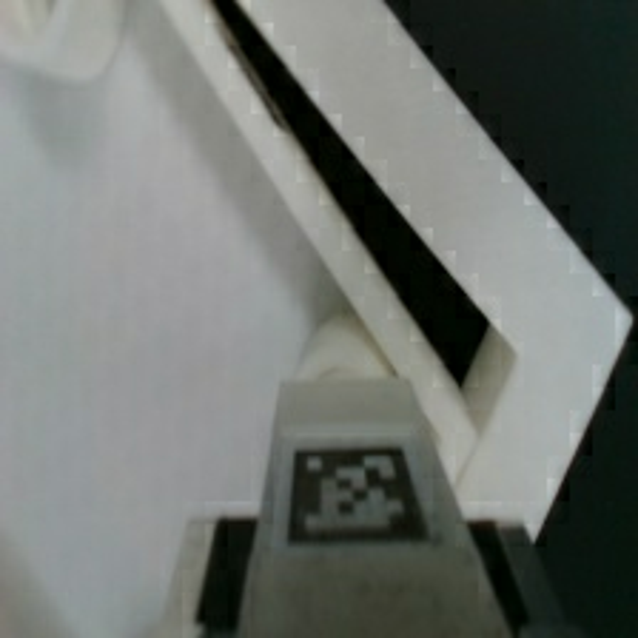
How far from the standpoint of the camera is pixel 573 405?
113mm

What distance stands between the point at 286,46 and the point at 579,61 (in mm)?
84

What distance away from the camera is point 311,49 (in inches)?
4.47

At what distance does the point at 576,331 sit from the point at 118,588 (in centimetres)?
15.7

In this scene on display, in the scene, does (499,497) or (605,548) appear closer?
(499,497)

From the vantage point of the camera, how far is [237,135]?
0.145 m

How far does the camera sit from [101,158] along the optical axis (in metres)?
0.152

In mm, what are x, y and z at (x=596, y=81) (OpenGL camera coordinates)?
(78, 38, -129)

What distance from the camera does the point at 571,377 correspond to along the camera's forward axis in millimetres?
112

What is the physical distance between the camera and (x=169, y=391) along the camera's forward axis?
0.512 feet

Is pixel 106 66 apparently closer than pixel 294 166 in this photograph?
No

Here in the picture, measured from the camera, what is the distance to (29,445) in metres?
0.165

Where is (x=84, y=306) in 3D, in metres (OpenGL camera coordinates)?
(-0.084, 0.002, -0.158)

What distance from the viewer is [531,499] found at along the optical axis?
0.116 metres

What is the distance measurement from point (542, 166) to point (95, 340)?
0.150 m

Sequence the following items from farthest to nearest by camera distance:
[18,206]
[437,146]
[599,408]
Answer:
[18,206] > [599,408] > [437,146]

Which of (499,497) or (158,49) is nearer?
(499,497)

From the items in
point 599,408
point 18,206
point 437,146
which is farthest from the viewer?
point 18,206

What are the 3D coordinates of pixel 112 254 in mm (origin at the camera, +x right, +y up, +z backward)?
(-72, 11, -155)

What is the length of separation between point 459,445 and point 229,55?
0.083 m

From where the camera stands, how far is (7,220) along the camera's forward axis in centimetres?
15.8

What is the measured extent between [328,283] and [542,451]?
0.066m

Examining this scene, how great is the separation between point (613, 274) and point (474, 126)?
0.057 m
